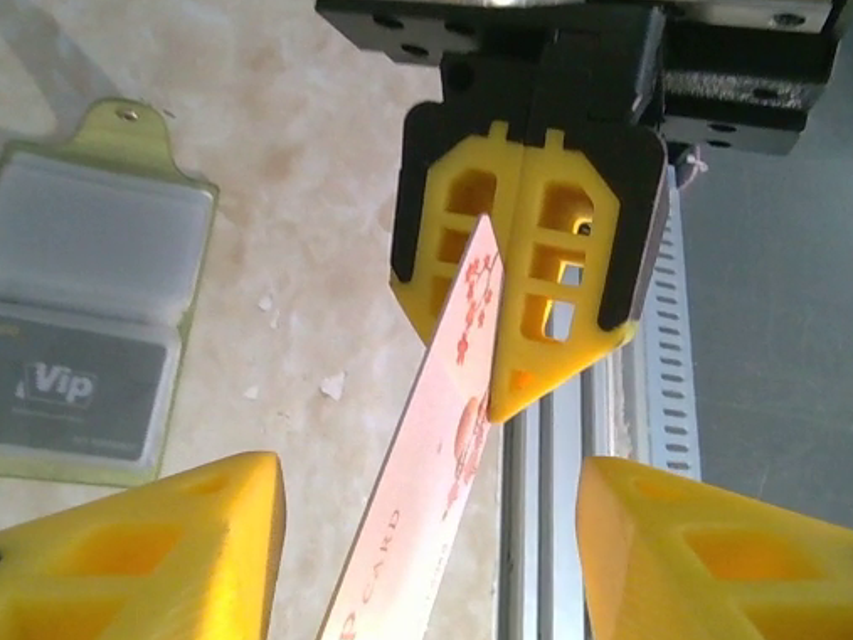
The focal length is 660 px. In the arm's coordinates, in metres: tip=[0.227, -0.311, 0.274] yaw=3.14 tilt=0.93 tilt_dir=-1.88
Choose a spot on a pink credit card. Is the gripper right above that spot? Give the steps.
Pink credit card: pixel (446, 410)
Where the gripper would land: (415, 490)
Gap right in the image: about 0.009 m
Gap up in the image: about 0.013 m
Image right, in the arm's axes = (cos(yaw), sin(yaw)) = (cos(3.14), sin(3.14)) = (-1.000, 0.002)
Image up, in the arm's axes = (-sin(yaw), cos(yaw)) = (-0.002, -1.000)
Move = gap right * image right + gap up * image up = 0.009 * (-1.000, 0.002) + 0.013 * (-0.002, -1.000) = (-0.009, -0.013) m
Goal = tip + move = (0.227, -0.311) + (-0.009, -0.013) = (0.218, -0.324) m
Length of the move = sqrt((-0.009)^2 + (-0.013)^2) = 0.016 m
Lined up (within 0.02 m)? 0.016 < 0.02, so yes
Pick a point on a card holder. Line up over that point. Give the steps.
Card holder: pixel (59, 325)
Where the gripper would land: (415, 490)
Gap right in the image: about -0.087 m
Gap up in the image: about 0.081 m
Image right, in the arm's axes = (cos(yaw), sin(yaw)) = (cos(3.14), sin(3.14)) = (-1.000, 0.002)
Image up, in the arm's axes = (-sin(yaw), cos(yaw)) = (-0.002, -1.000)
Move = gap right * image right + gap up * image up = -0.087 * (-1.000, 0.002) + 0.081 * (-0.002, -1.000) = (0.087, -0.081) m
Goal = tip + move = (0.227, -0.311) + (0.087, -0.081) = (0.314, -0.392) m
Length of the move = sqrt(0.087^2 + (-0.081)^2) = 0.119 m
Lined up before moving (within 0.02 m)? 0.119 >= 0.02, so no
